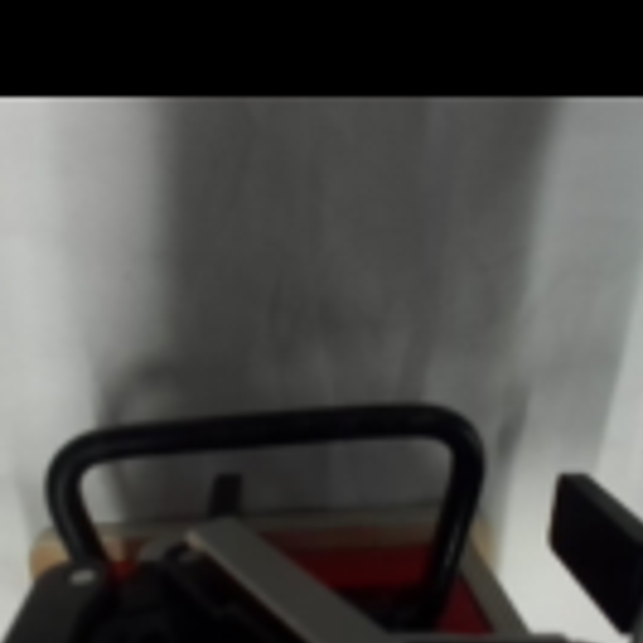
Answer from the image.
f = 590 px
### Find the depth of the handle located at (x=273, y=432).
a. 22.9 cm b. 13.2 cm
b

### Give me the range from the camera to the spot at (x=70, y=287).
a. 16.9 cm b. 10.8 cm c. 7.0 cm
a

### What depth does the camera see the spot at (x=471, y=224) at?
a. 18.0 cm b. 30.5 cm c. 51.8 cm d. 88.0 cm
a

